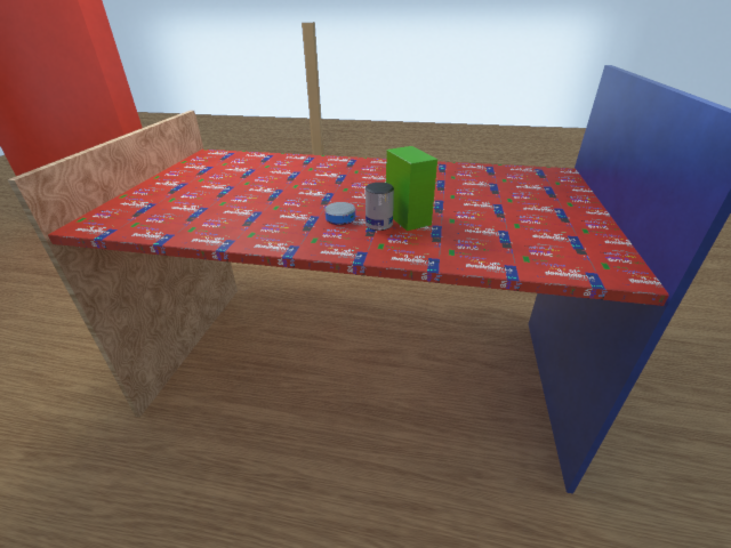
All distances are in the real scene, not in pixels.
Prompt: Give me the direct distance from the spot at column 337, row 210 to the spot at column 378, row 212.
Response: about 0.125 m

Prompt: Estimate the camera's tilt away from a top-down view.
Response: about 56 degrees

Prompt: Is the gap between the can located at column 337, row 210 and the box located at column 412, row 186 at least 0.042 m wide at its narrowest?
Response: yes

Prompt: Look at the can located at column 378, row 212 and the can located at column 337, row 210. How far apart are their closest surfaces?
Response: about 0.034 m

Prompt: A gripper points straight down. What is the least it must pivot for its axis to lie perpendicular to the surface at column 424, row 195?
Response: about 90 degrees

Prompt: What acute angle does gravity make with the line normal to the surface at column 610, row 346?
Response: about 90 degrees

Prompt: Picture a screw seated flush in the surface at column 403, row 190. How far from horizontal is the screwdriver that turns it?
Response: about 0 degrees

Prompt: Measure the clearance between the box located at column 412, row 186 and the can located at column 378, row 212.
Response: about 0.013 m

